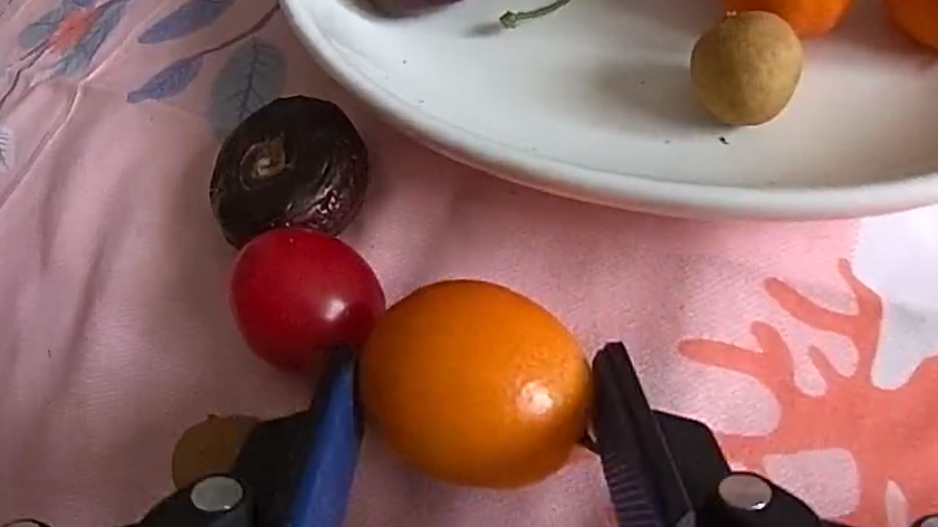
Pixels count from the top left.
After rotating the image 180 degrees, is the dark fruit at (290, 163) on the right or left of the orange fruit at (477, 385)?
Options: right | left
right
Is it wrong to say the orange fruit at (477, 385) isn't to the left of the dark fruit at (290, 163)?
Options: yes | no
no
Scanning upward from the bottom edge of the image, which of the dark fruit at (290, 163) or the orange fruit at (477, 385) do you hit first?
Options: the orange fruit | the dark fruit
the orange fruit
